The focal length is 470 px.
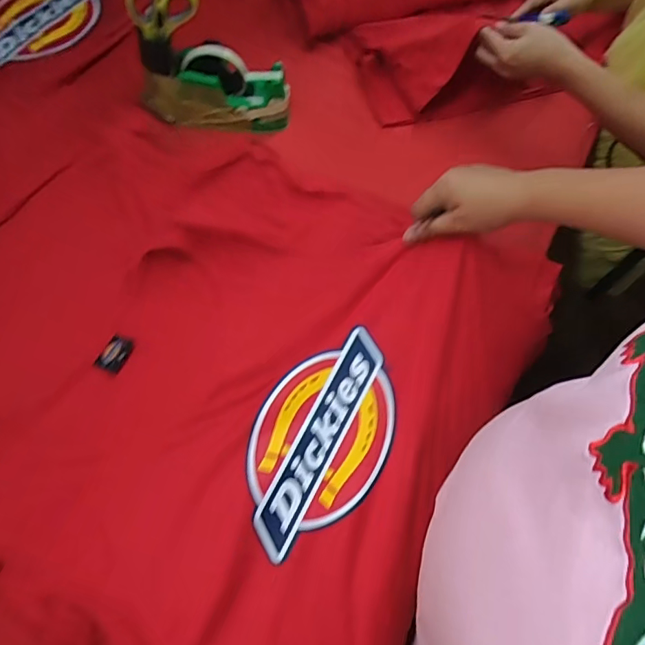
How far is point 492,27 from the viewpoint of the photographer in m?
0.641

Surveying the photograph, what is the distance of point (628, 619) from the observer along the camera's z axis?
0.171 meters

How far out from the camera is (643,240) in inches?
16.69

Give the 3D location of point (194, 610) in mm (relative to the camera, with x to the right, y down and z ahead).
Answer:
(-112, 252, 414)

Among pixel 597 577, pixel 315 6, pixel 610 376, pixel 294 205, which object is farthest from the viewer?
pixel 315 6

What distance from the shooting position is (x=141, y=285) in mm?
527

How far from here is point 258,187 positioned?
0.580m

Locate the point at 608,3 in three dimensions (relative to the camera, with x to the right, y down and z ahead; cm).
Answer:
(44.9, -50.2, 74.1)

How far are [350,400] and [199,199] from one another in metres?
0.288

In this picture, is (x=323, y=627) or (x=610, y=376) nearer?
(x=610, y=376)

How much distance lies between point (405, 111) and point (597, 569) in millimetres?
659

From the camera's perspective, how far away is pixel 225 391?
1.682ft

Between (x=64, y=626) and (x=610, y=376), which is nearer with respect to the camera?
(x=610, y=376)

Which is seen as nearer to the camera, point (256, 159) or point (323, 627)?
point (323, 627)

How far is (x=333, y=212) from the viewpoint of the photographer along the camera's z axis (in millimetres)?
596

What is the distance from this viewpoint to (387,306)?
1.819ft

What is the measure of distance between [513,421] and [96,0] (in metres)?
0.830

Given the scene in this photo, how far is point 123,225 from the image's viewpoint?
1.810ft

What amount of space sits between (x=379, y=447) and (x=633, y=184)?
0.340 m

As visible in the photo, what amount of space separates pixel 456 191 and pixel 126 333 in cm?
38.6

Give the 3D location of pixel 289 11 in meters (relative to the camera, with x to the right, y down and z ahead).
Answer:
(-0.052, -0.487, 0.738)

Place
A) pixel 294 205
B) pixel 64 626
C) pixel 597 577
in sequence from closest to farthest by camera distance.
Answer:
pixel 597 577 < pixel 64 626 < pixel 294 205

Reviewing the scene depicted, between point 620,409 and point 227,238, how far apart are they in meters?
0.432
